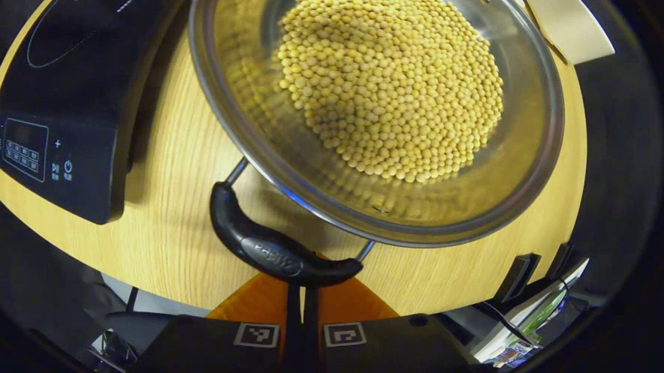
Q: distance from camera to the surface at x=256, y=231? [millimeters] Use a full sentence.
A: In this image, the depth of the surface at x=256, y=231 is roughly 93 millimeters.
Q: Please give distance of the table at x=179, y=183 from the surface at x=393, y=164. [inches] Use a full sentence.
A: distance from the table at x=179, y=183 to the surface at x=393, y=164 is roughly 5.3 inches
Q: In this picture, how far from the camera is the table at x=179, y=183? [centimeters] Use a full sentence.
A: In this image, the depth of the table at x=179, y=183 is roughly 12.4 centimeters.
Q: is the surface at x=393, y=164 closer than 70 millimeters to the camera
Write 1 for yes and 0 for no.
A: 0
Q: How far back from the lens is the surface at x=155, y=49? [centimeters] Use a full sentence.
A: In this image, the depth of the surface at x=155, y=49 is roughly 8.5 centimeters.
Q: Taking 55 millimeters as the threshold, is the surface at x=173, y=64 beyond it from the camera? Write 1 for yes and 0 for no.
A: 1
